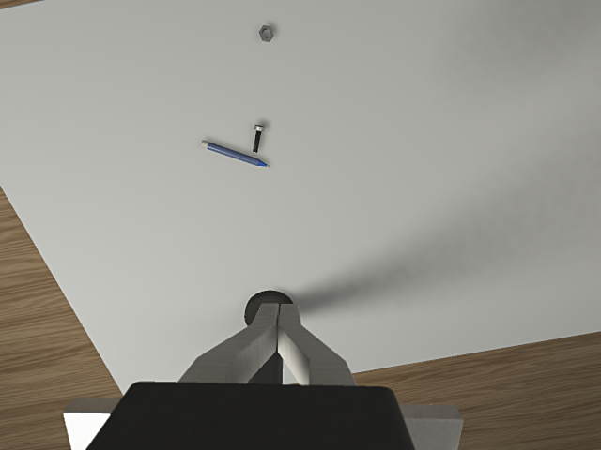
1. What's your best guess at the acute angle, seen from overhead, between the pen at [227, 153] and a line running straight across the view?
About 20°
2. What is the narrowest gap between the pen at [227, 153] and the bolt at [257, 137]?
About 0.8 centimeters
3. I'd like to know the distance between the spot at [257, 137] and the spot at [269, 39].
About 12.0 centimeters
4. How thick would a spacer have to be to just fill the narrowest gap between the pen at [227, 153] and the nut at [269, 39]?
About 14.4 centimeters
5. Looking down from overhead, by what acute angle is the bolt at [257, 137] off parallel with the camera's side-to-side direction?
About 76°
